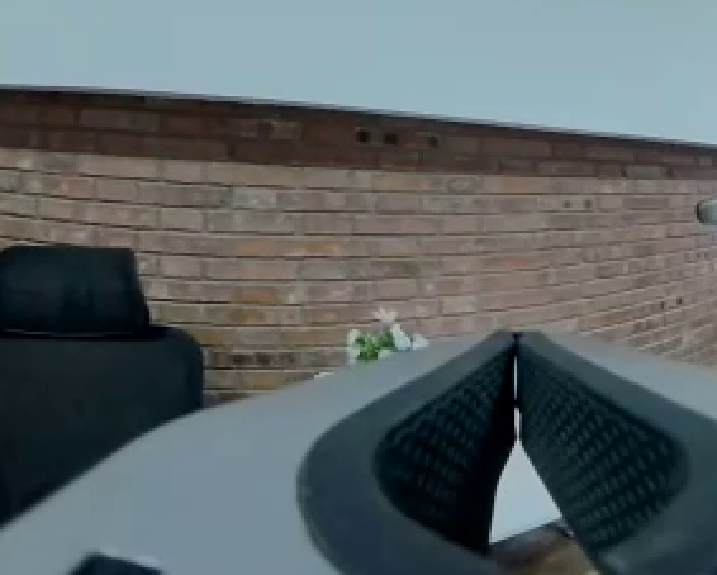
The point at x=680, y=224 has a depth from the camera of 1.128 m.
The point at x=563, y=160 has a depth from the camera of 1.026 m.
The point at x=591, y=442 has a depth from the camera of 0.078 m.
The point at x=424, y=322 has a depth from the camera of 1.126 m.
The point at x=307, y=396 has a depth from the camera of 0.092 m.
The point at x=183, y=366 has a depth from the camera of 0.812 m.
